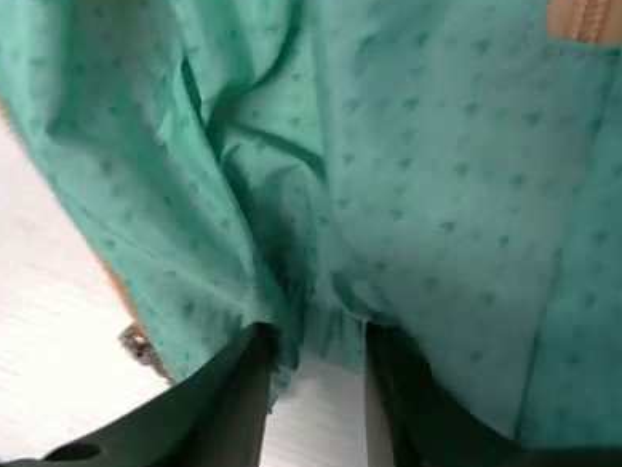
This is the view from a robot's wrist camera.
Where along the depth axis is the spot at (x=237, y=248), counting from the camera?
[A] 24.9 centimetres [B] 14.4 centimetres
B

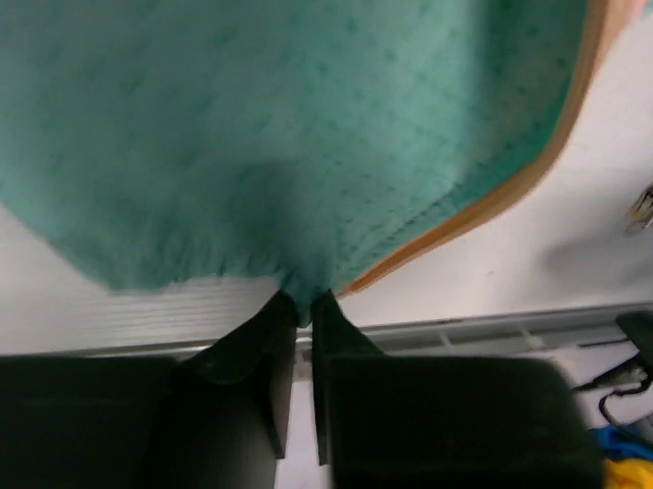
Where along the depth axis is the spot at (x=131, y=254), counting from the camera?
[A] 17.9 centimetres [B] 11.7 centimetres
B

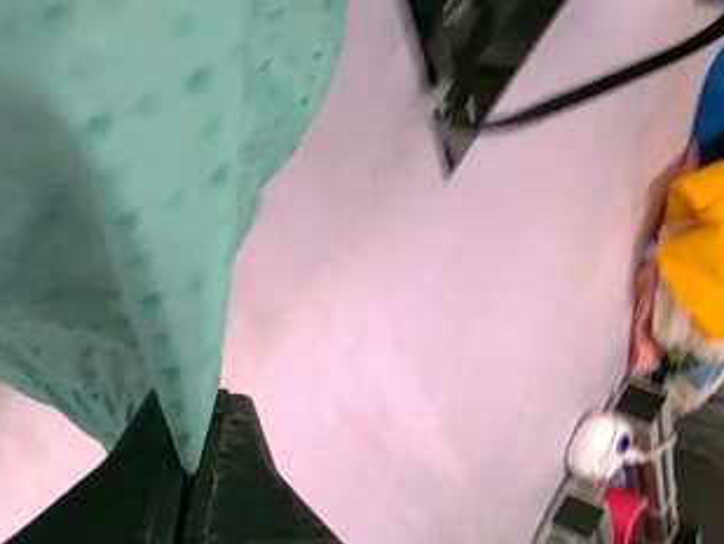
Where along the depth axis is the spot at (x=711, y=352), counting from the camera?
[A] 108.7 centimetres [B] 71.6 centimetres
B

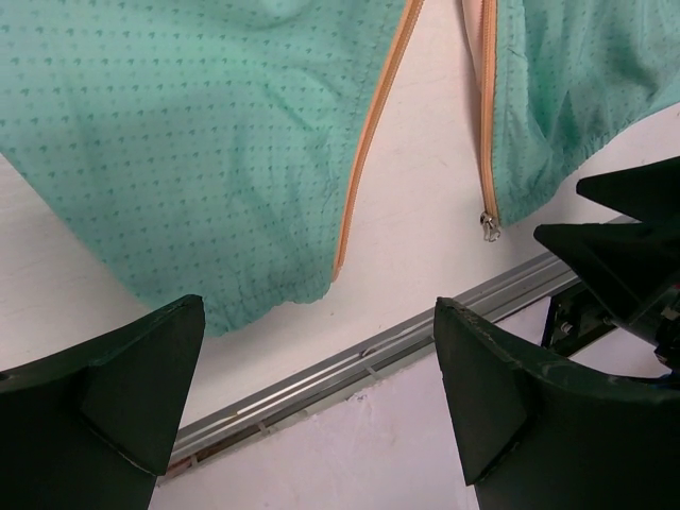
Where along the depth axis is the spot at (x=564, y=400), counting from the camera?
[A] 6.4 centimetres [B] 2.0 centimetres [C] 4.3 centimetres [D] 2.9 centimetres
A

